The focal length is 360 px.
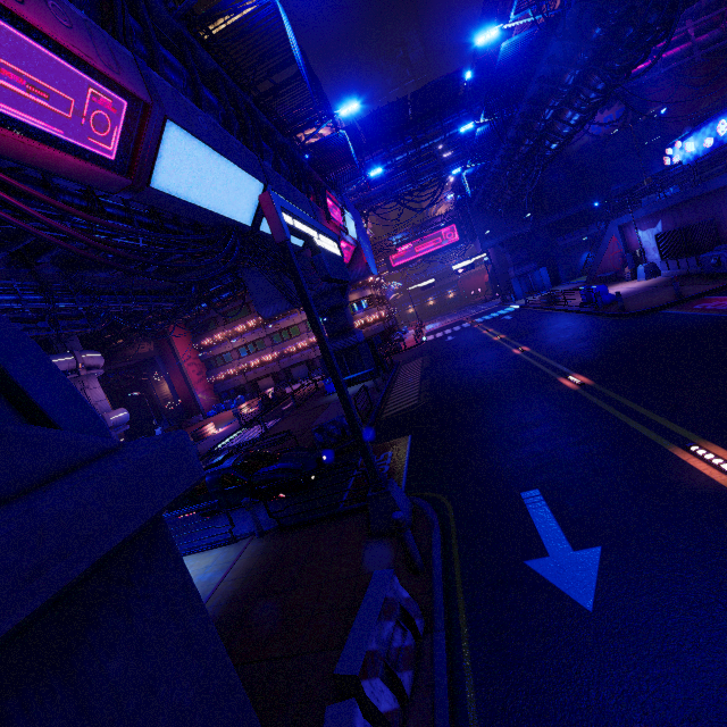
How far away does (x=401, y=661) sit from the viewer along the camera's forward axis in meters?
4.29

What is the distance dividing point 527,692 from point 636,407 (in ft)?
25.0

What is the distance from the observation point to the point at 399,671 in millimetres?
4180

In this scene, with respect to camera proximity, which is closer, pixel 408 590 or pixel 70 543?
pixel 70 543

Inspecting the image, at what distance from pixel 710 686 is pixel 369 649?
3300 millimetres

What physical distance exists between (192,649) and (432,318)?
246ft

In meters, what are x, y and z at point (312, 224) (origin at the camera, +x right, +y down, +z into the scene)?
(-1.31, -3.62, 9.45)

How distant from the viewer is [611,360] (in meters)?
12.9

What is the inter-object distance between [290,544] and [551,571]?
559cm

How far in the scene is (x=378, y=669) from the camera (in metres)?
4.03

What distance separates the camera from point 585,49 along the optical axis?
15.0m

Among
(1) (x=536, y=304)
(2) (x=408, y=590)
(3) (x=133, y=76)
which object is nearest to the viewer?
(2) (x=408, y=590)

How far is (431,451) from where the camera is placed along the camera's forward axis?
438 inches

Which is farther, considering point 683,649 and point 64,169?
point 64,169

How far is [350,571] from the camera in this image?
6.75 meters

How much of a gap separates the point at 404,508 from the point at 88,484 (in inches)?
254

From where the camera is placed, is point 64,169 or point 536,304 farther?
point 536,304

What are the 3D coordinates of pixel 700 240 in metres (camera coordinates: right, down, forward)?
(18.98, -6.95, 20.48)

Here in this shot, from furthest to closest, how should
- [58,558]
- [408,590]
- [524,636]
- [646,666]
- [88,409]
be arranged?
[408,590] > [88,409] > [524,636] > [646,666] > [58,558]

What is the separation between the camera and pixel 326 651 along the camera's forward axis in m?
5.24

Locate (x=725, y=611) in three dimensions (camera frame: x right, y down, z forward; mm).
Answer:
(4020, 2758, 4039)

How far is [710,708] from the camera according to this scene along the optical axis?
131 inches

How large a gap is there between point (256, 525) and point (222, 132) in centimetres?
1020
